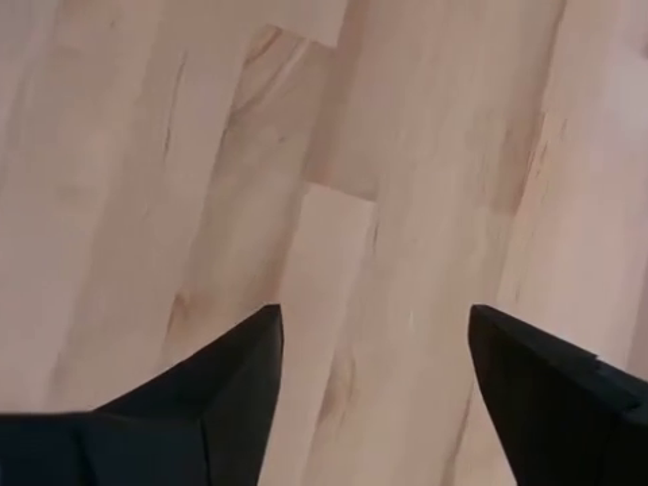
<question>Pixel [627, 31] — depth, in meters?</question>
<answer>0.296 meters</answer>
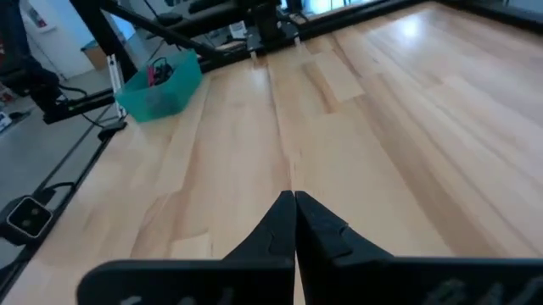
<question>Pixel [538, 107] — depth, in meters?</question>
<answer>0.290 meters</answer>
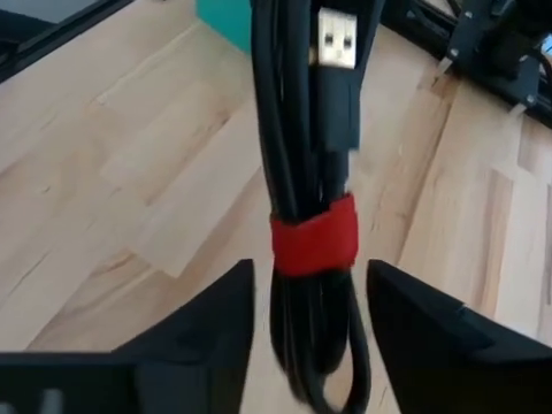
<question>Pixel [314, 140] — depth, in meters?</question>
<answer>0.085 meters</answer>
